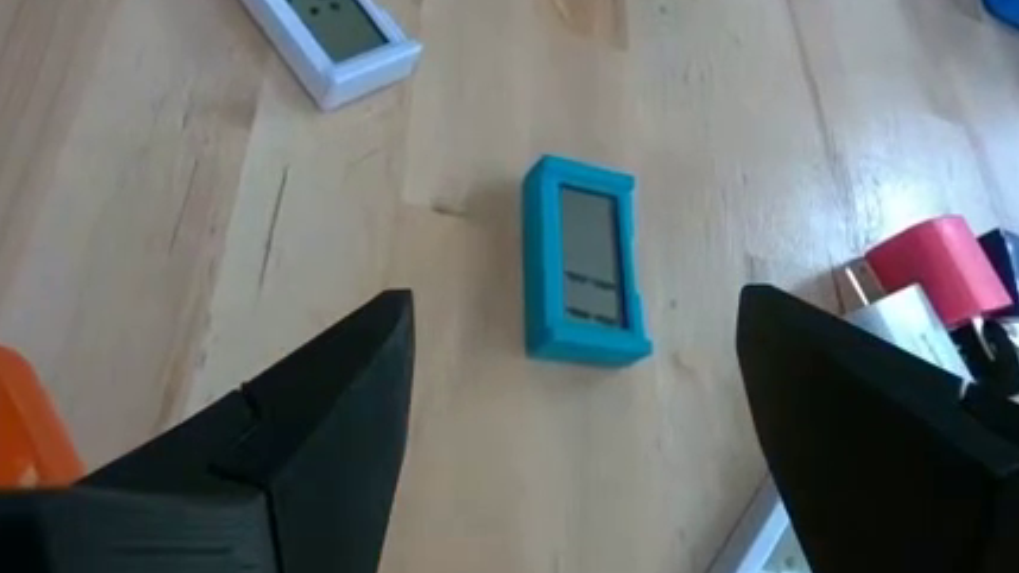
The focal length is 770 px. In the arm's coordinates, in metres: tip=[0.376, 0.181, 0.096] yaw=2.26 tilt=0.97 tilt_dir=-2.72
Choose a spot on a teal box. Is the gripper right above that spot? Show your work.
Teal box: pixel (585, 324)
Going straight down, the gripper lands at: (401, 489)
Offset right in the picture ≈ 0.048 m
Offset up in the picture ≈ 0.049 m
Picture right, in the arm's axes = (cos(yaw), sin(yaw)) = (cos(2.26), sin(2.26)) = (-0.636, 0.772)
Picture up, in the arm's axes = (-sin(yaw), cos(yaw)) = (-0.772, -0.636)
Move = offset right × picture right + offset up × picture up = 0.048 × (-0.636, 0.772) + 0.049 × (-0.772, -0.636) = (-0.068, 0.006) m
New position = tip + move = (0.376, 0.181) + (-0.068, 0.006) = (0.308, 0.187) m
Distance to move = √((-0.068)² + 0.006²) = 0.068 m
Lined up (within 0.02 m)? 0.068 ≥ 0.02, so no
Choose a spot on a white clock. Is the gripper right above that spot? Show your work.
White clock: pixel (347, 51)
Going straight down, the gripper lands at: (401, 489)
Offset right in the picture ≈ -0.033 m
Offset up in the picture ≈ 0.122 m
Picture right, in the arm's axes = (cos(yaw), sin(yaw)) = (cos(2.26), sin(2.26)) = (-0.636, 0.772)
Picture up, in the arm's axes = (-sin(yaw), cos(yaw)) = (-0.772, -0.636)
Move = offset right × picture right + offset up × picture up = -0.033 × (-0.636, 0.772) + 0.122 × (-0.772, -0.636) = (-0.073, -0.103) m
New position = tip + move = (0.376, 0.181) + (-0.073, -0.103) = (0.303, 0.078) m
Distance to move = √((-0.073)² + (-0.103)²) = 0.126 m
Lined up (within 0.02 m)? 0.126 ≥ 0.02, so no
